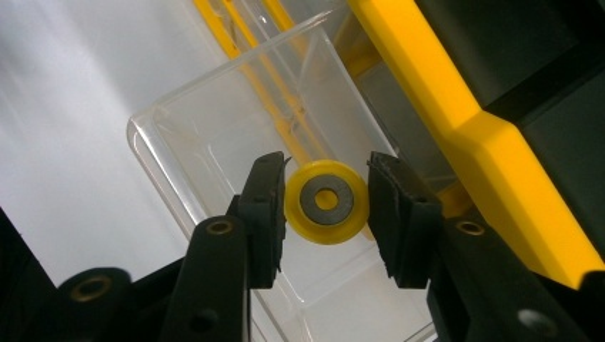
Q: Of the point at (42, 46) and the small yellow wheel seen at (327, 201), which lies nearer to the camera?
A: the small yellow wheel seen at (327, 201)
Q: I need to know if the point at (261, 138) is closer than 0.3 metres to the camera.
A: no
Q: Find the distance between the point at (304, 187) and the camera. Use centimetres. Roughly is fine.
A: 9 centimetres
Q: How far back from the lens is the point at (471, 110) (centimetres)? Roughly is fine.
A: 11 centimetres
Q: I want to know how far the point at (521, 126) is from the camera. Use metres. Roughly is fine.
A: 0.10 metres
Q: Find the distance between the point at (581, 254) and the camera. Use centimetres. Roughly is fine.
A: 10 centimetres
